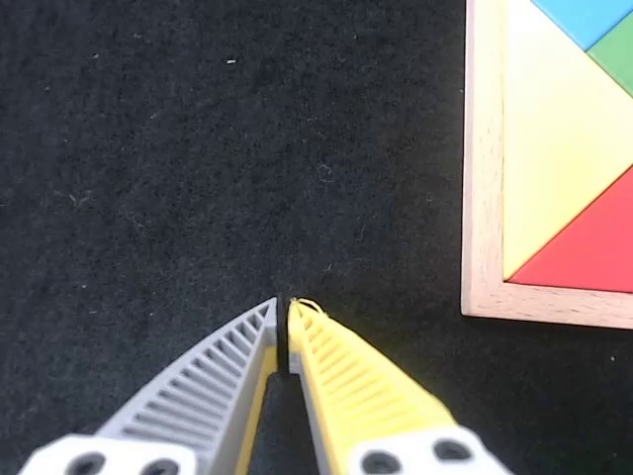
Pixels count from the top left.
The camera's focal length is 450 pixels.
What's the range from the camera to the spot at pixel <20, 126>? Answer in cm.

around 15.6 centimetres

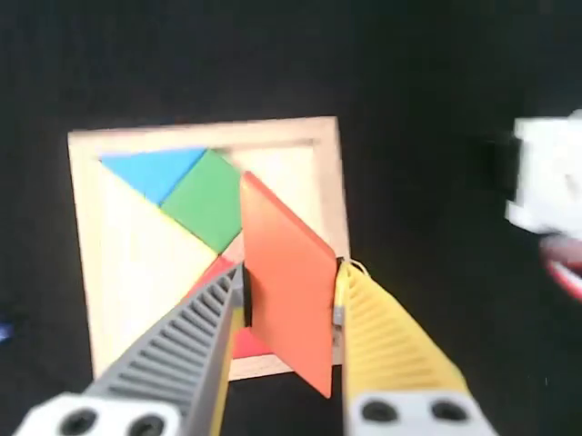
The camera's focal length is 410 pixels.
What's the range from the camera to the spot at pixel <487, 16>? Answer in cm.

around 21.0 centimetres

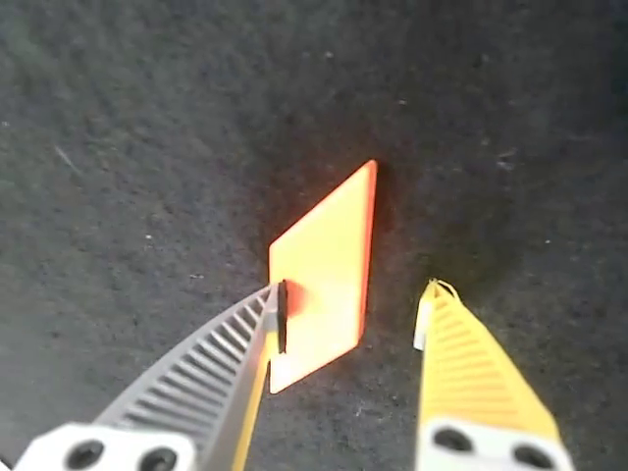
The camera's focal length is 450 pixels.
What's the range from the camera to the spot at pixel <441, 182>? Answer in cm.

around 11.1 centimetres

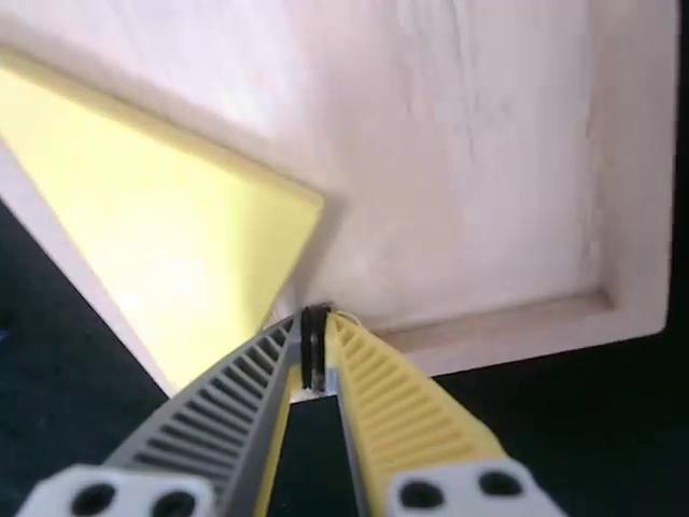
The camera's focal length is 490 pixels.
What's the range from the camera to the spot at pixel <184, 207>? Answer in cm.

around 9.4 centimetres

